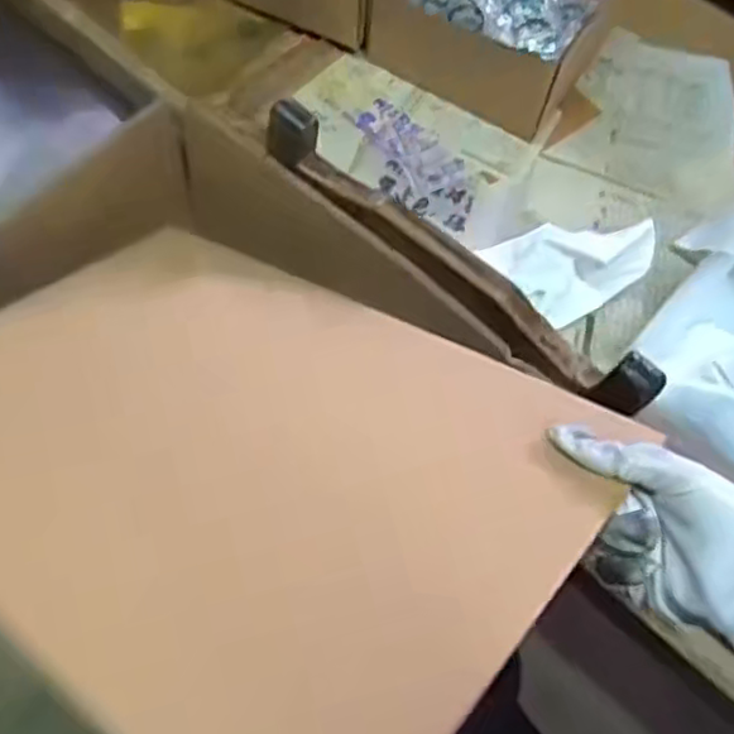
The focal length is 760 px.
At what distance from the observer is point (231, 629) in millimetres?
619

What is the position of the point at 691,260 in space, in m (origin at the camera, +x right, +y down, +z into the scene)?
(0.287, -0.093, 0.720)

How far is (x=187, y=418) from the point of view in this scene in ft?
2.077

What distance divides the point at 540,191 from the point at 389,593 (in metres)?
0.401

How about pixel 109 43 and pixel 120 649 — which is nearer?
pixel 120 649

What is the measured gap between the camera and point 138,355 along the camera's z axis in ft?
2.042

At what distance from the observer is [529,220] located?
0.742m

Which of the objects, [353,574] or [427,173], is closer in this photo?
[353,574]

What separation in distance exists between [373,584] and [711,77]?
62.2 cm

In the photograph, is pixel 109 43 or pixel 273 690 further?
pixel 109 43

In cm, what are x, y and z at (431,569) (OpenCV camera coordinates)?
(5.0, 15.9, 59.1)

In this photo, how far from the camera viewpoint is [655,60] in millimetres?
819

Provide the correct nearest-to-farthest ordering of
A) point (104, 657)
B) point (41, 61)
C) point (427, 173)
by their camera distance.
point (104, 657)
point (427, 173)
point (41, 61)

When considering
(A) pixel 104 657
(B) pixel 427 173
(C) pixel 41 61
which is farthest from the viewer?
(C) pixel 41 61

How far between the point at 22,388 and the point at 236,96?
0.359 meters

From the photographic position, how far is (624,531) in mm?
391

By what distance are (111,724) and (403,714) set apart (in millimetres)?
236

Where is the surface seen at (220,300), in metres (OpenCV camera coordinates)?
(-0.123, -0.055, 0.625)

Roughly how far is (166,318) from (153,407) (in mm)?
76

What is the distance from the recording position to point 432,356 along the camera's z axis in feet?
1.916

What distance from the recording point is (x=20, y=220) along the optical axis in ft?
1.992

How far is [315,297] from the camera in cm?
61.7

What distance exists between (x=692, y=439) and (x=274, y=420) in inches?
13.61
